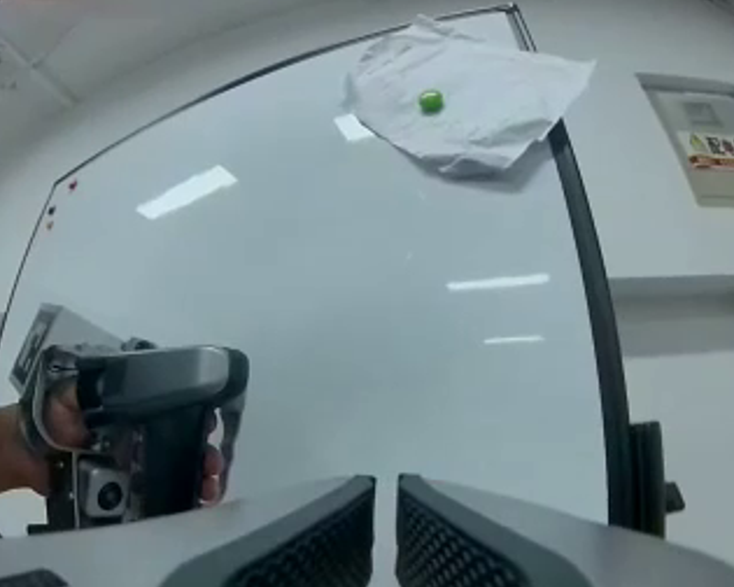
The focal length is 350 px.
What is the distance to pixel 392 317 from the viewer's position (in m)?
0.308

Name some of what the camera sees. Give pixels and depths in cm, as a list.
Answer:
- sheet (469, 101): 36.6 cm

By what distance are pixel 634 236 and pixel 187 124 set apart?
101.1 centimetres

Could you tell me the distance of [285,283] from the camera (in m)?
0.364

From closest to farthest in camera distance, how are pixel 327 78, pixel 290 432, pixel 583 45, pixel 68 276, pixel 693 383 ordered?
pixel 290 432 → pixel 327 78 → pixel 68 276 → pixel 693 383 → pixel 583 45

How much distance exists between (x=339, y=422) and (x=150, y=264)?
0.371 metres

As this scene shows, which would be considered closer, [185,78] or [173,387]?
[173,387]

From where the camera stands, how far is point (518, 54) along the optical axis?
1.195ft

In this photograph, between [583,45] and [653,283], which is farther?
[583,45]

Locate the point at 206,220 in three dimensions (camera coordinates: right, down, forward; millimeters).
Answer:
(-217, -100, 452)

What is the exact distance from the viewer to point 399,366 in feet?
0.951

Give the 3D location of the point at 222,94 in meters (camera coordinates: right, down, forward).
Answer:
(-0.264, -0.362, 0.576)

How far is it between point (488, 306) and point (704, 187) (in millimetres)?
1015

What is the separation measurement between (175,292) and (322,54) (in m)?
0.427

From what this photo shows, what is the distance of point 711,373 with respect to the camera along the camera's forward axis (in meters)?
0.676

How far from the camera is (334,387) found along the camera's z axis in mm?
303

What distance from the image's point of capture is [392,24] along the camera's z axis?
1281 mm

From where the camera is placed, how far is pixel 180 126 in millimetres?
590
